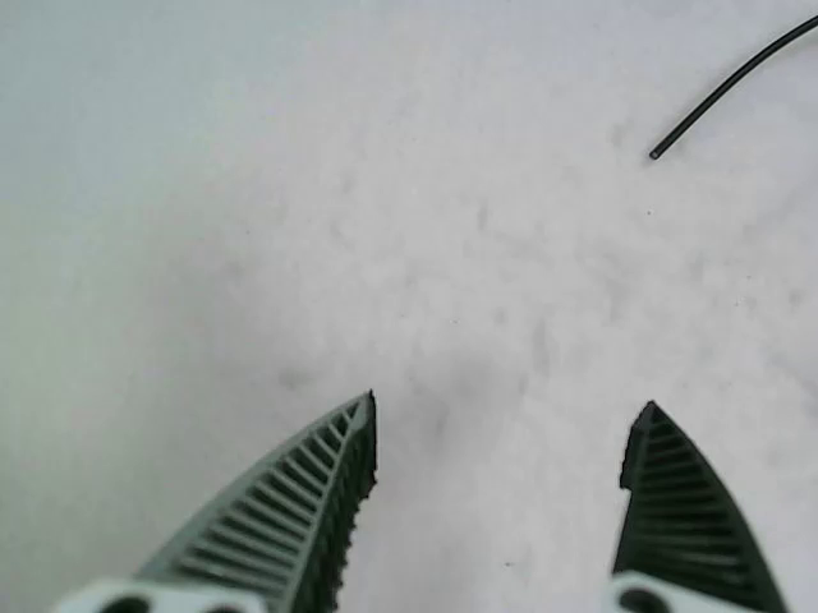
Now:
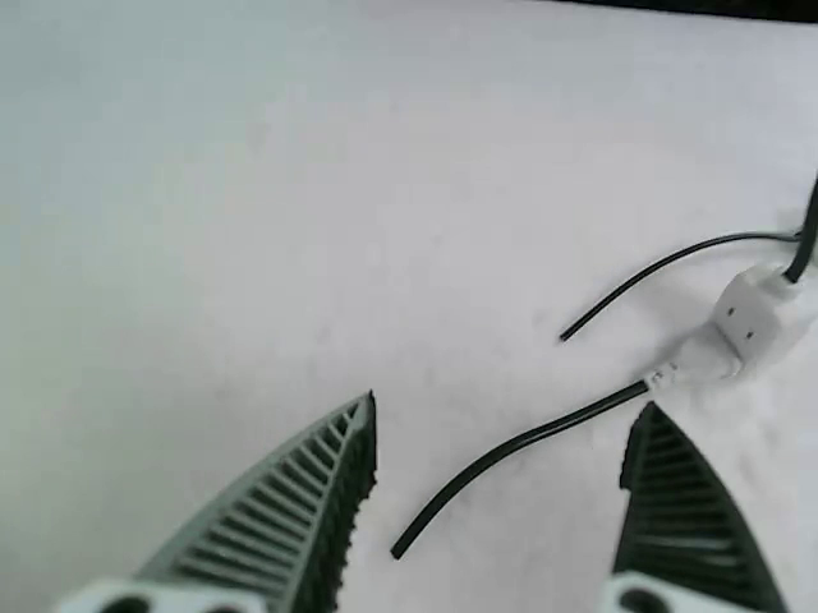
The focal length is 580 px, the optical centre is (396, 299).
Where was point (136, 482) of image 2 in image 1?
[139, 376]
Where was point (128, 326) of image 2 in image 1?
[109, 198]
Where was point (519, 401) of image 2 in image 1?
[599, 242]
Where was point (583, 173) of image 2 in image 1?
out of view
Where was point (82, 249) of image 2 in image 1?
[47, 115]
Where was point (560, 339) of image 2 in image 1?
[650, 157]
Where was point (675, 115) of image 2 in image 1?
out of view
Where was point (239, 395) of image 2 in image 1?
[247, 267]
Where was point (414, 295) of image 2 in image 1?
[452, 123]
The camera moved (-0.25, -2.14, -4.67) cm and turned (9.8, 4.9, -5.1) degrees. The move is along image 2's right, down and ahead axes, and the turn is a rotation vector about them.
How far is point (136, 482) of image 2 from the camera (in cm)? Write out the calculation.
Match in image 1: (139, 376)
Lens distortion: small
Corrected for the turn = (139, 376) rotated by (-9.8, -4.9, 5.1) degrees = (55, 458)
Shift in x = 55 - 136 = -81 px
Pixels from centre = 55 - 396 = -341 px
Depth = (focal length * move right - pixels from centre * move ahead) / shift = (580 * (-0.25) - (-341) * (-4.67)) / (-81) = (-145 - 1592.47) / (-81) = -1737.47 / (-81) = 21.5 cm
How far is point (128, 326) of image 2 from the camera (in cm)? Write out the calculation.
Match in image 1: (109, 198)
Lens distortion: small
Corrected for the turn = (109, 198) rotated by (-9.8, -4.9, 5.1) degrees = (57, 268)
Shift in x = 57 - 128 = -71 px
Pixels from centre = 57 - 396 = -339 px
Depth = (focal length * move right - pixels from centre * move ahead) / shift = (580 * (-0.25) - (-339) * (-4.67)) / (-71) = (-145 - 1583.13) / (-71) = -1728.13 / (-71) = 24.3 cm
